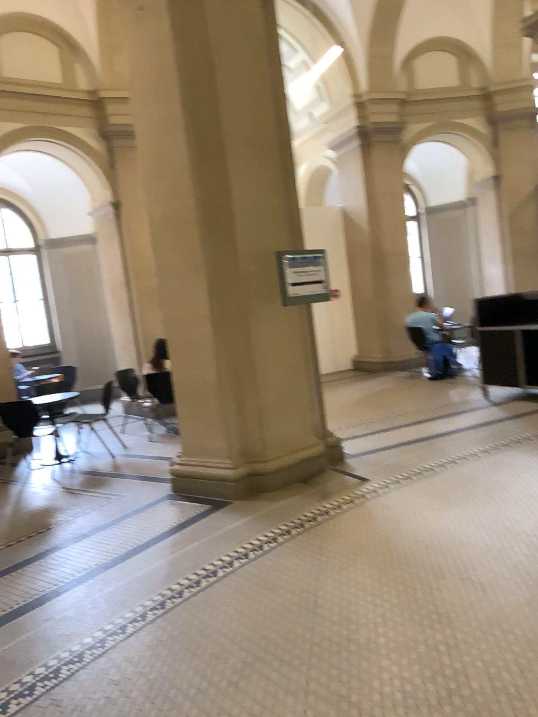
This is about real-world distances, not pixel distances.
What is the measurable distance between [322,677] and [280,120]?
4.03m

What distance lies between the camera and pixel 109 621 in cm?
293

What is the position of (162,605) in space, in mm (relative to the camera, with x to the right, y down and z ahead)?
(-541, 1251, 3012)

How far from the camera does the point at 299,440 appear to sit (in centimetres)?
493

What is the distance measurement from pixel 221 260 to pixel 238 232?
9.9 inches

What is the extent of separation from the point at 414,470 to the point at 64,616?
274 cm

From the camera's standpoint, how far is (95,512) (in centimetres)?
459

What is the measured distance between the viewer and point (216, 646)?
102 inches

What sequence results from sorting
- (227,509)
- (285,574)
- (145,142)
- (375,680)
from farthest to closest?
(145,142), (227,509), (285,574), (375,680)

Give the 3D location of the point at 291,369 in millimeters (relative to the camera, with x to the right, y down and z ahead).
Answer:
(174, 109, 4887)

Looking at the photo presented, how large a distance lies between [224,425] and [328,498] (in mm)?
988

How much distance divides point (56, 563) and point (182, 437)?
55.7 inches

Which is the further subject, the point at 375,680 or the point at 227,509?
the point at 227,509

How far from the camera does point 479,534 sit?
3.38 metres

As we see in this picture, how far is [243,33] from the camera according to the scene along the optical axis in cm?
459

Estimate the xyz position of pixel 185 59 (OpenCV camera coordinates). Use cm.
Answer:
(-64, -224, 450)

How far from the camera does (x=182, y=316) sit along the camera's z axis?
4.68 meters

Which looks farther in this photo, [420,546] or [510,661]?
[420,546]

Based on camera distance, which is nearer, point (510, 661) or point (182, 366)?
point (510, 661)

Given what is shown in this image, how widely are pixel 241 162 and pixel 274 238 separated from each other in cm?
63

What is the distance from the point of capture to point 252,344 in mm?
4656

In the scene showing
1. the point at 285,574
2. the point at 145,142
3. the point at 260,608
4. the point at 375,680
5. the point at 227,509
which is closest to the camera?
the point at 375,680

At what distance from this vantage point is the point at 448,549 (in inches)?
128
